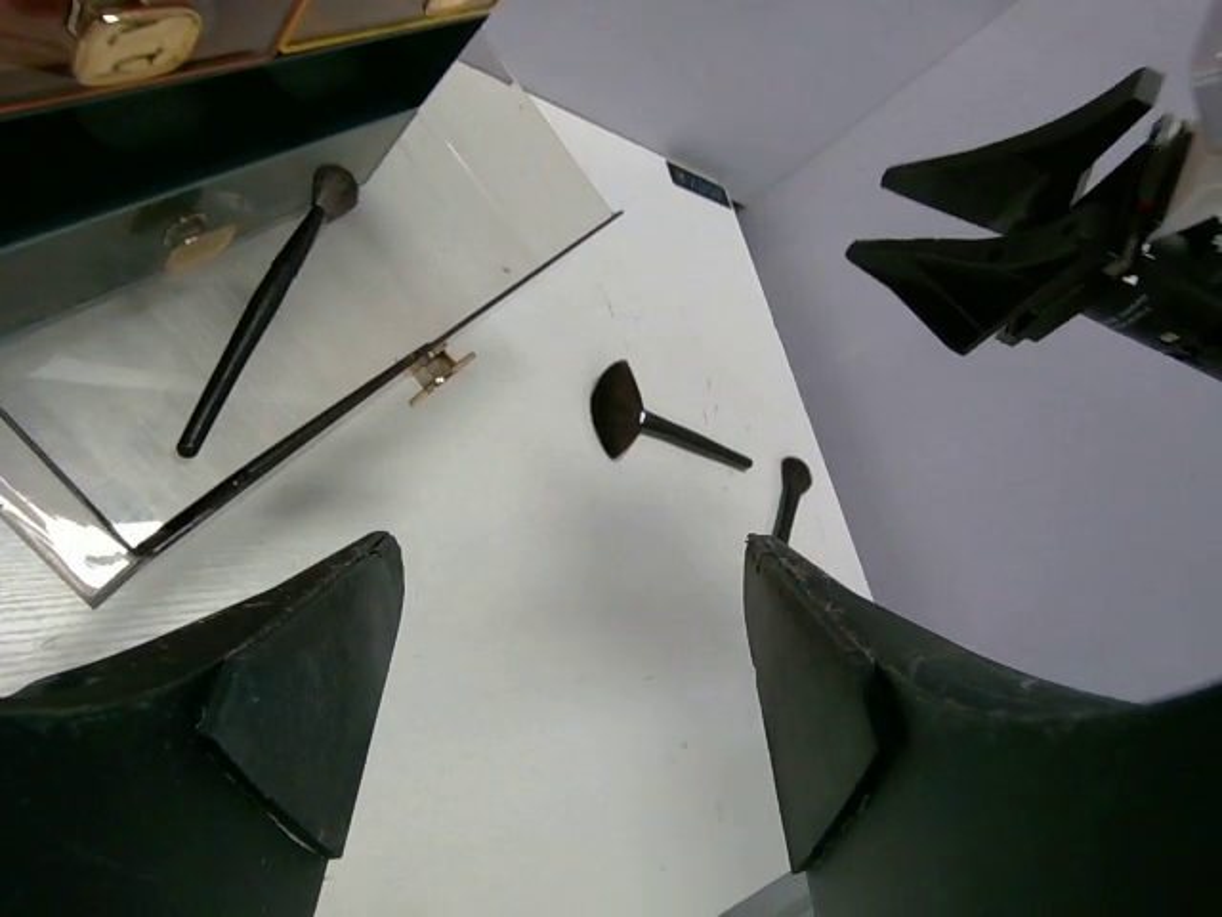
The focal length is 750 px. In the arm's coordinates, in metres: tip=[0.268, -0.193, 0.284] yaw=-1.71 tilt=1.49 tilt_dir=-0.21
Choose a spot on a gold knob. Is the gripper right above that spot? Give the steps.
Gold knob: at (128, 42)
Where the gripper would land: (164, 760)
Gap right in the image ≈ -0.112 m
Gap up in the image ≈ 0.147 m
Image right, in the arm's axes = (cos(yaw), sin(yaw)) = (cos(-1.71), sin(-1.71)) = (-0.139, -0.990)
Image up, in the arm's axes = (-sin(yaw), cos(yaw)) = (0.990, -0.139)
Move = gap right * image right + gap up * image up = -0.112 * (-0.139, -0.990) + 0.147 * (0.990, -0.139) = (0.161, 0.090) m
New position = tip + move = (0.268, -0.193) + (0.161, 0.090) = (0.429, -0.103) m
Distance to move = sqrt(0.161^2 + 0.090^2) = 0.184 m
Lined up (within 0.02 m)? 0.184 >= 0.02, so no
